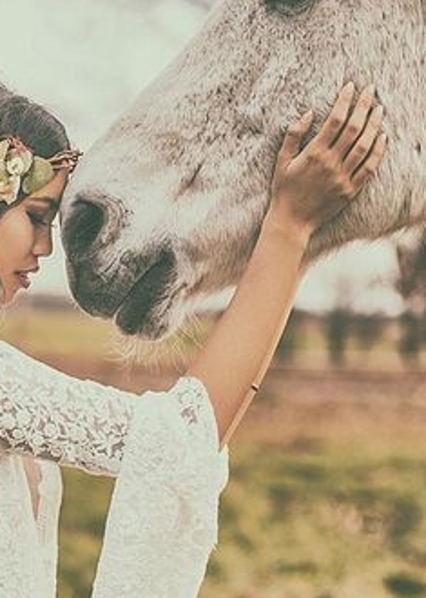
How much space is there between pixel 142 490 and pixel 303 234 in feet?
0.95

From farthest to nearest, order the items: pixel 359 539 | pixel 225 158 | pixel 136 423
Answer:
1. pixel 359 539
2. pixel 225 158
3. pixel 136 423

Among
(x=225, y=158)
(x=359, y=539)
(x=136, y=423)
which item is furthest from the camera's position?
(x=359, y=539)

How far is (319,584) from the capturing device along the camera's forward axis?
2.53 meters

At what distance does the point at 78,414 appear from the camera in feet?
3.49

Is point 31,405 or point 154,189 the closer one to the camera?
point 31,405

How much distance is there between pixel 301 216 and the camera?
1151mm

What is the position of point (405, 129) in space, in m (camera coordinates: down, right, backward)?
(-0.17, 0.19, -1.21)

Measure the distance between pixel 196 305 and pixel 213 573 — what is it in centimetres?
131

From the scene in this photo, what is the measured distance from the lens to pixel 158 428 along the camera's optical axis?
104 centimetres

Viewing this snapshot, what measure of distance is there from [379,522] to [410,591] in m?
0.15

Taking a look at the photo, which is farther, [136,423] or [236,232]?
[236,232]

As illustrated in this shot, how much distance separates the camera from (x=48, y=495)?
1308mm

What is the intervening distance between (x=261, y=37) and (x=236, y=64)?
38 millimetres

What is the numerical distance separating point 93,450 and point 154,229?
289 millimetres

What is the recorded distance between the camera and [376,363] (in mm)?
2615

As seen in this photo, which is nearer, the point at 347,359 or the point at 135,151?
the point at 135,151

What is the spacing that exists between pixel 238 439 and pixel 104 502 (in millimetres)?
319

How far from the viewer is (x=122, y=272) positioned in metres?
1.26

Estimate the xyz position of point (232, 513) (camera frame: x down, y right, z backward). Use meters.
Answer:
(0.45, 0.04, -2.57)

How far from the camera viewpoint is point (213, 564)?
2.53 meters

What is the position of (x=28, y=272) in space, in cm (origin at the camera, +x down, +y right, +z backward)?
(-3, -20, -129)

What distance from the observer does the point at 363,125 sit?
3.89ft
